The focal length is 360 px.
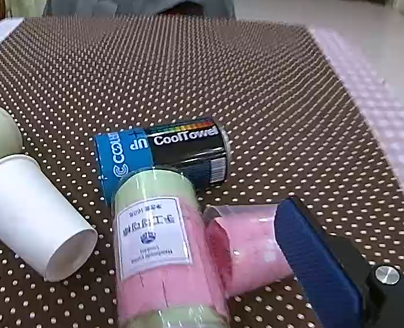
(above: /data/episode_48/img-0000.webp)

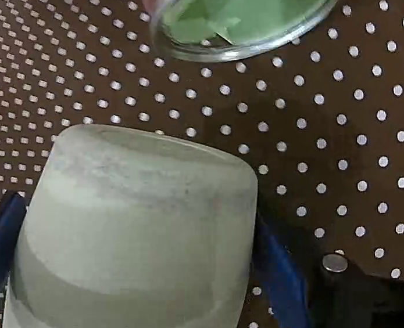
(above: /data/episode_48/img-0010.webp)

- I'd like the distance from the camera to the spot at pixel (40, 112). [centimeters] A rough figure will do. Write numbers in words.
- Twenty centimetres.
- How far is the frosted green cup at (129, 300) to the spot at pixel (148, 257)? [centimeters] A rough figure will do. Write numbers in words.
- One centimetre.
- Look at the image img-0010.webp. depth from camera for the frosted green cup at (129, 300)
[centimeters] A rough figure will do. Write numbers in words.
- Eight centimetres.
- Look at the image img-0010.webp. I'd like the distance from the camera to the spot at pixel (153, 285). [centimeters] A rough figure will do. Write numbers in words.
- Eight centimetres.
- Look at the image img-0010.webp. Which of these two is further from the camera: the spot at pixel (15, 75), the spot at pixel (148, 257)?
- The spot at pixel (15, 75).
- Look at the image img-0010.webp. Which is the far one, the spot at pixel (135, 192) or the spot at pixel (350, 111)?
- The spot at pixel (350, 111).
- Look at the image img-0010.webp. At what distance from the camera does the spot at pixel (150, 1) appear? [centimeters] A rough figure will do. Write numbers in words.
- Ten centimetres.
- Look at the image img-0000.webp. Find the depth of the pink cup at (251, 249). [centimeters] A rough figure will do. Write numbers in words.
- Twenty-three centimetres.
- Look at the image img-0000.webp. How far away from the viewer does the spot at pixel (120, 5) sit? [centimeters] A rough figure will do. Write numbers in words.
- Eighty-four centimetres.
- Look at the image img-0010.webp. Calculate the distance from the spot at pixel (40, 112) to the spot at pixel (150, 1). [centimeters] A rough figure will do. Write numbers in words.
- Thirteen centimetres.
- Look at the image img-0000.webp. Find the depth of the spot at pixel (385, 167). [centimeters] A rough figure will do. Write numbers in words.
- Thirty-seven centimetres.
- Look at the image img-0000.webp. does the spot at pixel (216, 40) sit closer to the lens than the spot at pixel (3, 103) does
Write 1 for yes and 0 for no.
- 0
